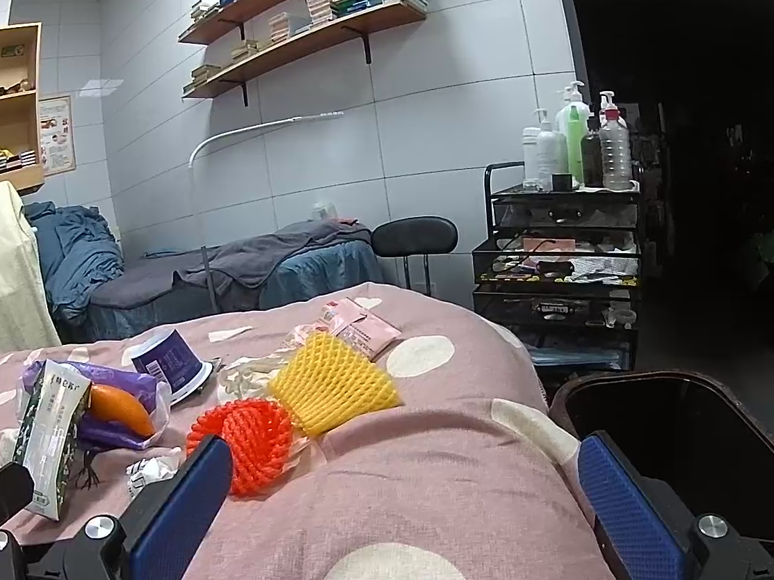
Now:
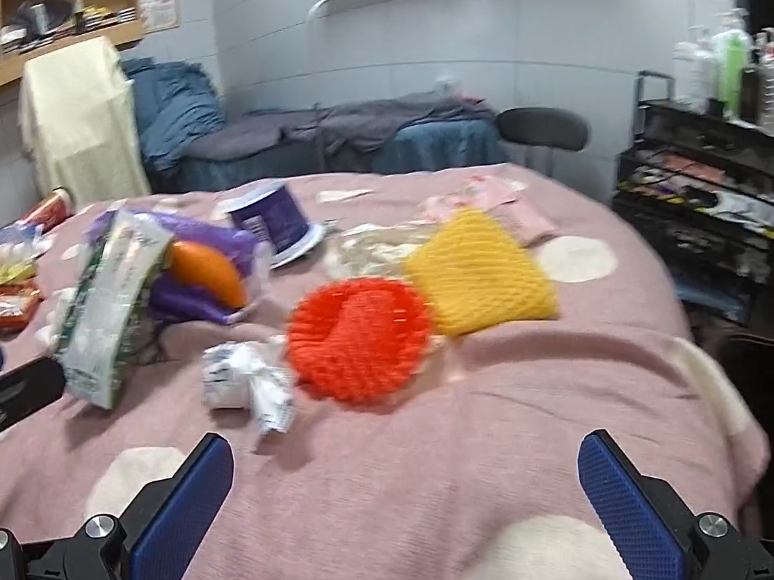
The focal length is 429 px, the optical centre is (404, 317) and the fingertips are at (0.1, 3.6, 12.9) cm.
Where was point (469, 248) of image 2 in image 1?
[320, 365]
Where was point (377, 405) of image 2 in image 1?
[258, 494]
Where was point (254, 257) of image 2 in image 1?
[157, 394]
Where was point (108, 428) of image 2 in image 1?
[59, 535]
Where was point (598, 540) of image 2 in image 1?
[425, 556]
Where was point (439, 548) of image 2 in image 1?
[296, 573]
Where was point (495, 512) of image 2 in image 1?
[336, 545]
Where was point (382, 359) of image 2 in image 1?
[257, 459]
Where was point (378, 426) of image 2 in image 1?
[257, 507]
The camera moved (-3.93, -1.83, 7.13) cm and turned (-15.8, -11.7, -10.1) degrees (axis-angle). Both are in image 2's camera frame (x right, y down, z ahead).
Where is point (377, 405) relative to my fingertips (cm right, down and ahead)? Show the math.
Same point in image 1: (258, 494)
Lens distortion: too large to triangulate
Depth ≈ 22.6 cm
Right of the camera = (x - centre x) × depth / focal length = (377 - 404) × 22.6 / 429 = -1.4 cm
Down from the camera = (y - centre y) × depth / focal length = (405 - 317) × 22.6 / 429 = 4.6 cm
Offset = (right, down, depth) - fingertips = (-1.4, 4.6, 22.6) - (0.1, 3.6, 12.9) = (-1.5, 1.0, 9.7) cm
Between the fingers? no
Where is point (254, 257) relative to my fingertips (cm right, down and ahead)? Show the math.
Same point in image 1: (157, 394)
Lens distortion: too large to triangulate
Depth ≈ 29.3 cm
Right of the camera ≈ -10.8 cm
Down from the camera ≈ -4.3 cm
Offset = (right, down, depth) - fingertips = (-10.8, -4.3, 29.3) - (0.1, 3.6, 12.9) = (-10.9, -7.9, 16.4) cm
Between the fingers? no
